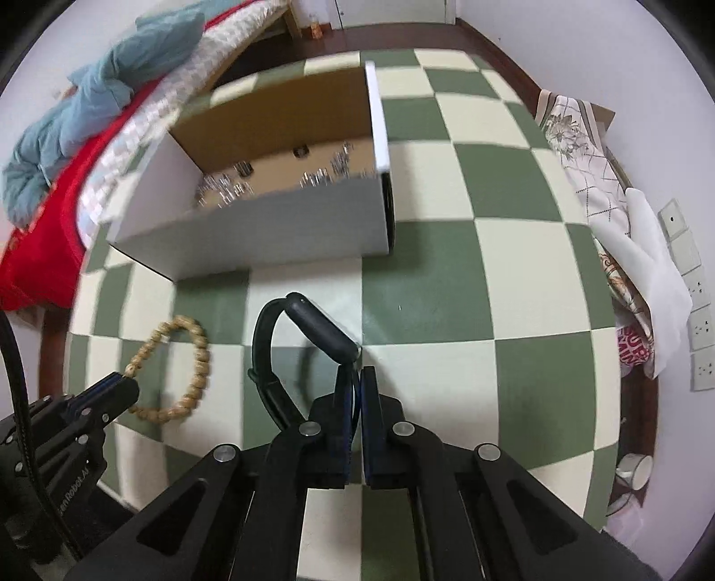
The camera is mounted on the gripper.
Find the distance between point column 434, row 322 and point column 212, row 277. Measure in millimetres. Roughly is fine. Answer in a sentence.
The distance is about 157 mm.

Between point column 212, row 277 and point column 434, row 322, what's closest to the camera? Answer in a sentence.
It's point column 434, row 322.

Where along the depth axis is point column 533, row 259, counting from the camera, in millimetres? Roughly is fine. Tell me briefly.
Approximately 152 mm.

